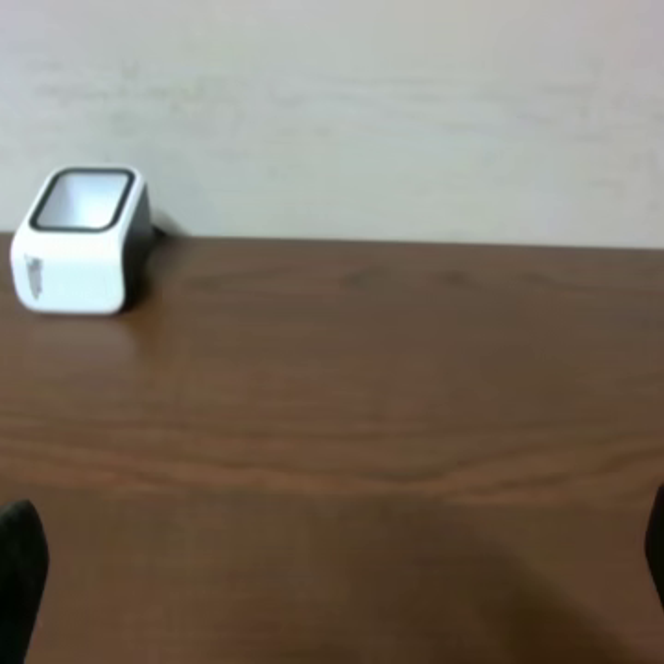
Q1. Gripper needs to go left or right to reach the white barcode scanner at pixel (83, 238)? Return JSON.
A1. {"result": "left"}

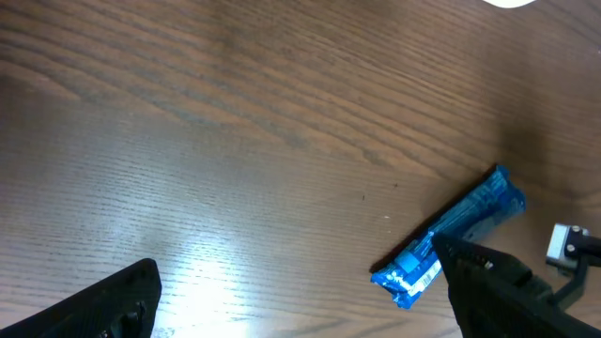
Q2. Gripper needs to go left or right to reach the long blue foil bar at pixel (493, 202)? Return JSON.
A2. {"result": "right"}

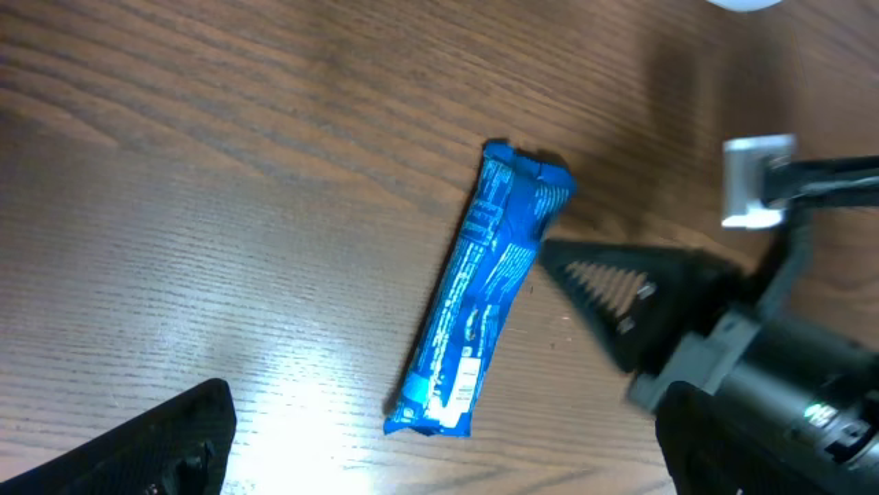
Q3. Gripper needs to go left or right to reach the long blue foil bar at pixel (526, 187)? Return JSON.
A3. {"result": "right"}

